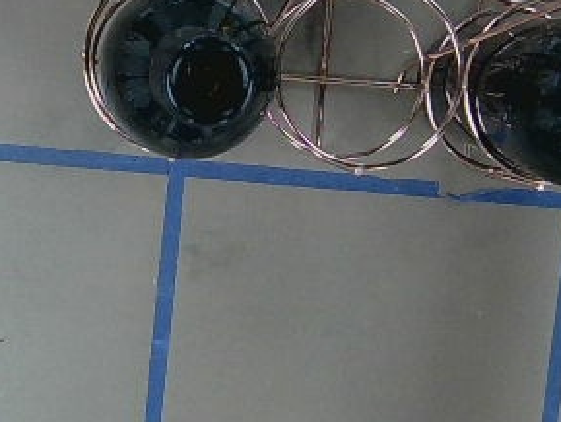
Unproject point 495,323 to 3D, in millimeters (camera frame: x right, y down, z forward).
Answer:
(127, 66, 550)

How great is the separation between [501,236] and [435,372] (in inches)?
3.52

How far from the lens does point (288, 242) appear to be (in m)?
0.526

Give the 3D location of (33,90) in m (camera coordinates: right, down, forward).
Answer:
(-0.139, -0.068, 0.494)

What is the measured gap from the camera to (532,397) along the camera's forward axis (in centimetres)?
55.9

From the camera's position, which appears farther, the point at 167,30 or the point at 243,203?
the point at 243,203

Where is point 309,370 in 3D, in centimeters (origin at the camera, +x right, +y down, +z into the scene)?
(1.7, 9.4, 53.7)

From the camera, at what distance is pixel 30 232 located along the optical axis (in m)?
0.504

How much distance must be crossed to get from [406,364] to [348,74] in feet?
0.572

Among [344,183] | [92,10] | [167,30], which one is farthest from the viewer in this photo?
[344,183]

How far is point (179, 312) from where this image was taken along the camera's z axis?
0.522m

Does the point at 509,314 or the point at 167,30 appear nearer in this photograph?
the point at 167,30

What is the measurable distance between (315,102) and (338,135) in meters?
0.023

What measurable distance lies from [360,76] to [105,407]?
0.242m

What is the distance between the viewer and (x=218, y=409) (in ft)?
1.745

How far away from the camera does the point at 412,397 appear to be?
1.798ft

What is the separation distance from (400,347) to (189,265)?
13.5cm

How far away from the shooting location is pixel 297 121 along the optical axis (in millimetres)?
518

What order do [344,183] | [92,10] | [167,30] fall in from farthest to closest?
[344,183], [92,10], [167,30]

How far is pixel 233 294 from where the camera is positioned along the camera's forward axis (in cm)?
52.5

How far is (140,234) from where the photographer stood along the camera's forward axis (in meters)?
0.513

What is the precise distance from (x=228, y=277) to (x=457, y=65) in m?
0.176

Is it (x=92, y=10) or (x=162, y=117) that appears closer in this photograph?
(x=162, y=117)
